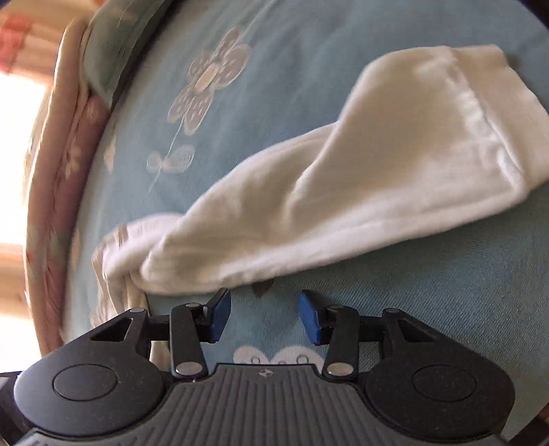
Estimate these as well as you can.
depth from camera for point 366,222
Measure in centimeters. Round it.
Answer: The depth of point 366,222 is 11 cm.
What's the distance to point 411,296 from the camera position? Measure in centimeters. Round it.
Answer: The estimated depth of point 411,296 from the camera is 11 cm.
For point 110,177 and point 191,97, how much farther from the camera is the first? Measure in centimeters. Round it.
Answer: Along the depth axis, point 110,177 lies beyond point 191,97 by 18 cm.
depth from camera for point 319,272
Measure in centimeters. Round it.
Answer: Point 319,272 lies at roughly 13 cm from the camera.
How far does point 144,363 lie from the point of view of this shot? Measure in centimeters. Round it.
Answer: Along the camera's viewing axis, point 144,363 is 6 cm out.
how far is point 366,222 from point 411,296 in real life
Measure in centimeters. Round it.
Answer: Going straight from point 411,296 to point 366,222 covers 5 cm.
